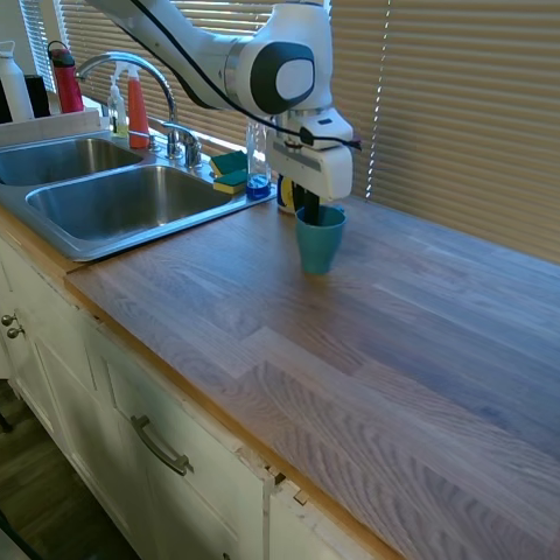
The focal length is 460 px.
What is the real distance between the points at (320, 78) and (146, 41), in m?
0.230
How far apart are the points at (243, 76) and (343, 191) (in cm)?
21.1
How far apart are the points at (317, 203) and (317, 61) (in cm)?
21.7
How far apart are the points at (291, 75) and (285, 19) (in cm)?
7.4
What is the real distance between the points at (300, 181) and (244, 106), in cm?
17.2
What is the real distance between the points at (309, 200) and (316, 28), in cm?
24.3
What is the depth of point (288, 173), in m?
0.749
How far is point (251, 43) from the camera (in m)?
0.551
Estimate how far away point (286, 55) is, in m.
0.546
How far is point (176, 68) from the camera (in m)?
0.597
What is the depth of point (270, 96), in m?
0.559
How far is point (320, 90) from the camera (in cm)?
63.4
